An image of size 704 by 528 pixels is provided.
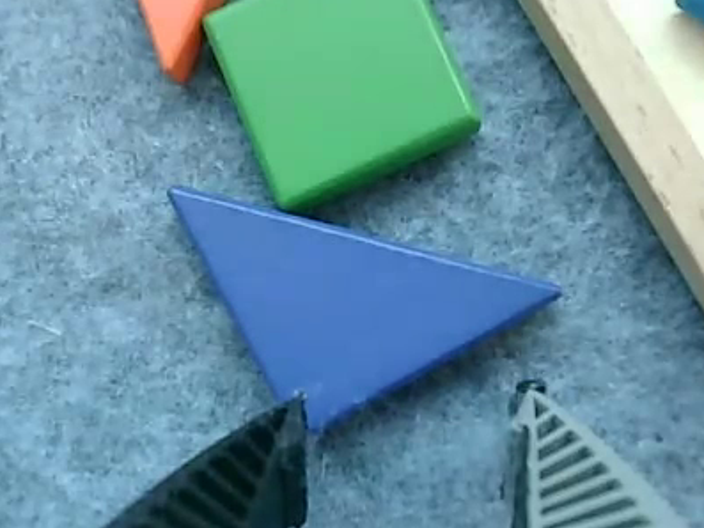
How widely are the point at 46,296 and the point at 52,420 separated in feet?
0.069

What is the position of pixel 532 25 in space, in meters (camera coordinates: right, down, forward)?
(0.030, -0.040, 0.135)

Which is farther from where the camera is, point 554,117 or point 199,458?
point 554,117

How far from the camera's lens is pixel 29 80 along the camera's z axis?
14.2 centimetres

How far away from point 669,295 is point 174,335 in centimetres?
8.1

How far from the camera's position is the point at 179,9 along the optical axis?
5.17 inches

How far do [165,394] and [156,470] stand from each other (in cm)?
1.3

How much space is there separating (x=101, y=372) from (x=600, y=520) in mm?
85

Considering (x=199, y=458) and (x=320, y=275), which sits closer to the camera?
(x=199, y=458)

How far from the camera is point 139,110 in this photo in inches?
5.50

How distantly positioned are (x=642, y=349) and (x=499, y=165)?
0.038 m

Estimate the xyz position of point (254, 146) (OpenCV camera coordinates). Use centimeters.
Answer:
(-1.6, -1.9, 12.9)

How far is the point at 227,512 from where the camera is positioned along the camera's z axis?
3.82 inches

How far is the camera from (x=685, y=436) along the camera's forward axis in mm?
125

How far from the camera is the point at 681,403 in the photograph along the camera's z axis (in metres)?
0.126

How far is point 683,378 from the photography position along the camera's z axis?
0.126 meters

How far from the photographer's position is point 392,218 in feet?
0.438

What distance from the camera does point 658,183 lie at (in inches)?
4.79

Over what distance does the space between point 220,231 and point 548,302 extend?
0.052 m

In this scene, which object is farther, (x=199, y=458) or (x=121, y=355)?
(x=121, y=355)

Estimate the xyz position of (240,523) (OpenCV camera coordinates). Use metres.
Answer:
(-0.014, 0.031, 0.096)
